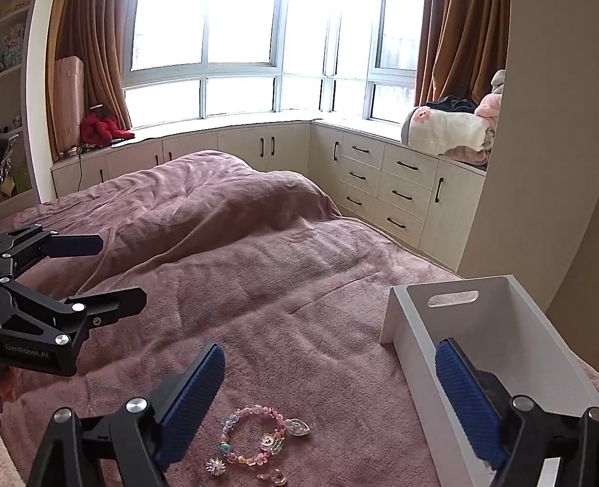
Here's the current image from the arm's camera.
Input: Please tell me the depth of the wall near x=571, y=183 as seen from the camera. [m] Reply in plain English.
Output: The wall near x=571, y=183 sits about 0.54 m away.
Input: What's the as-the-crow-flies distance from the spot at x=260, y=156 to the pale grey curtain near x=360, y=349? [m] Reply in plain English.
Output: No pale grey curtain in view, so I can't say.
